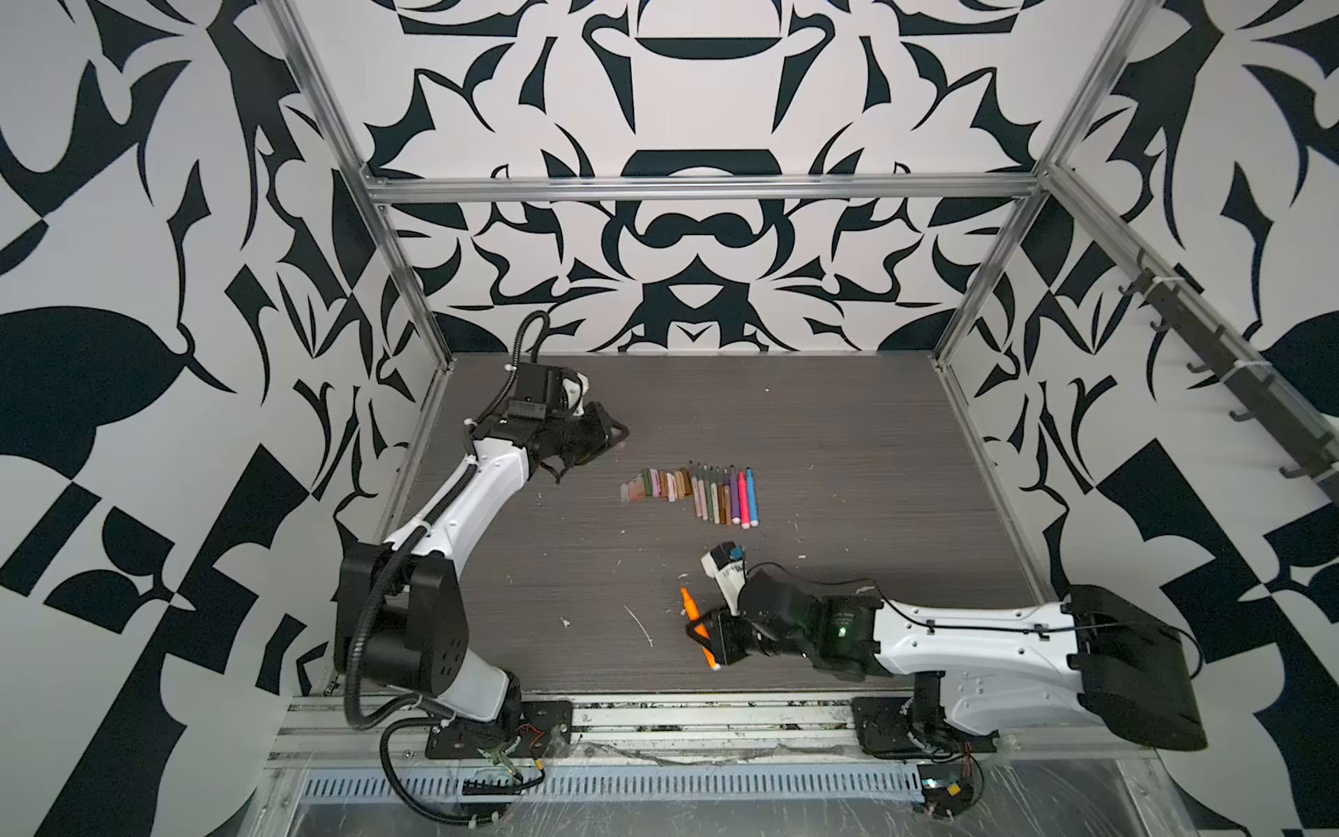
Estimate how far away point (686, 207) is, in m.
1.000
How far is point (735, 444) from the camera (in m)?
1.074
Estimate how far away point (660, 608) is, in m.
0.863
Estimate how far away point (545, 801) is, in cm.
70.1
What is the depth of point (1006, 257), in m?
1.040
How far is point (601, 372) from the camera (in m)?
1.247
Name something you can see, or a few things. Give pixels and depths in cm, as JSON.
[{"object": "white slotted cable duct", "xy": [411, 784], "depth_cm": 71.3}]
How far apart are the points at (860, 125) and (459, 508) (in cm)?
86.3
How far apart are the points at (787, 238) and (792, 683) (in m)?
0.802
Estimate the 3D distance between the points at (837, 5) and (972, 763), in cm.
107.3
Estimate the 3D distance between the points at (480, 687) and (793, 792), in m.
0.441
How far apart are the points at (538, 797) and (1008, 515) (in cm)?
94.3
